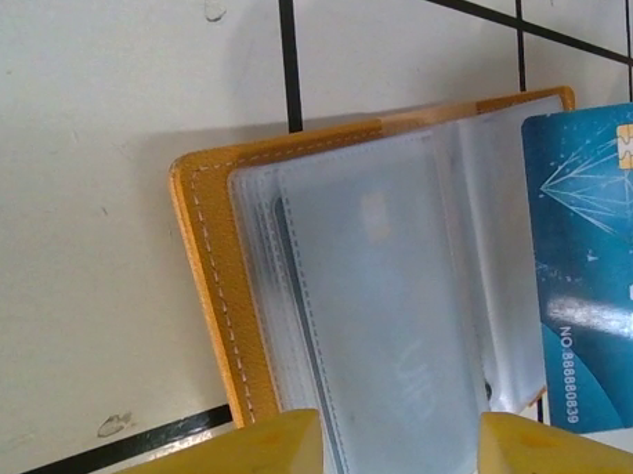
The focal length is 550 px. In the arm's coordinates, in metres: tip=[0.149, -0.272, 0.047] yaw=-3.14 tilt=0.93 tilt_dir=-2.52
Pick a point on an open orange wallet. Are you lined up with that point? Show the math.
Open orange wallet: at (364, 304)
Spot straight below the gripper: (299, 405)
Error right in the picture ≈ 0.016 m
Error up in the picture ≈ 0.019 m
Picture right, in the arm's axes = (cos(yaw), sin(yaw)) = (cos(-3.14), sin(-3.14)) = (-1.000, -0.002)
Picture up, in the arm's axes = (-sin(yaw), cos(yaw)) = (0.002, -1.000)
Move = error right × picture right + error up × picture up = 0.016 × (-1.000, -0.002) + 0.019 × (0.002, -1.000) = (-0.016, -0.019) m
Target = tip + move = (0.149, -0.272) + (-0.016, -0.019) = (0.133, -0.291) m
Length of the move = √((-0.016)² + (-0.019)²) = 0.025 m
Lined up (within 0.02 m)? 0.025 ≥ 0.02, so no
